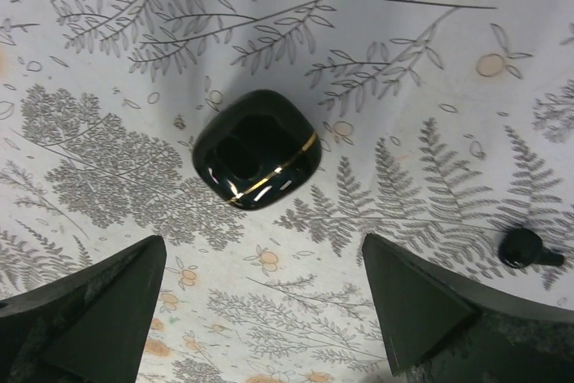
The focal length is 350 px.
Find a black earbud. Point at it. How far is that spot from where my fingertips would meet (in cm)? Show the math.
Where the fingertips would meet: pixel (264, 242), depth ≈ 14.9 cm
Black earbud: pixel (522, 252), depth ≈ 15.5 cm
Forward = object depth - fingertip depth = 15.5 - 14.9 = 0.6 cm
Right of the fingertips ≈ 11.5 cm
Down from the fingertips ≈ 0.5 cm
Straight-line distance = √(forward² + right² + down²) = √(0.6² + 11.5² + 0.5²) = 11.5 cm
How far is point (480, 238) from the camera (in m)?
0.166
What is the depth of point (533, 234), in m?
0.154
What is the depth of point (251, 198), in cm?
14.8
